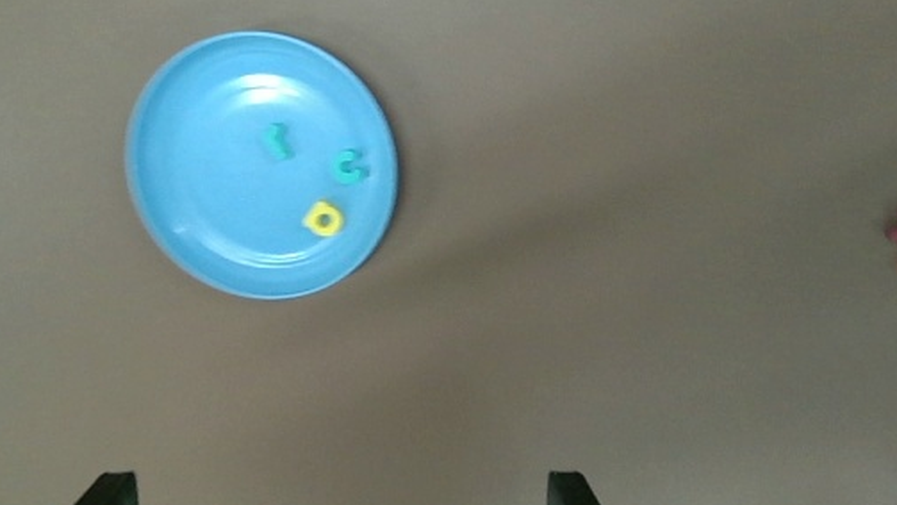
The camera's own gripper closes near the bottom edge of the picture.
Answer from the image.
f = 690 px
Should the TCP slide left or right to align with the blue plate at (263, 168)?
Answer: left
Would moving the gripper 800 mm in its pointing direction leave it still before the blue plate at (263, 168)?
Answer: nope
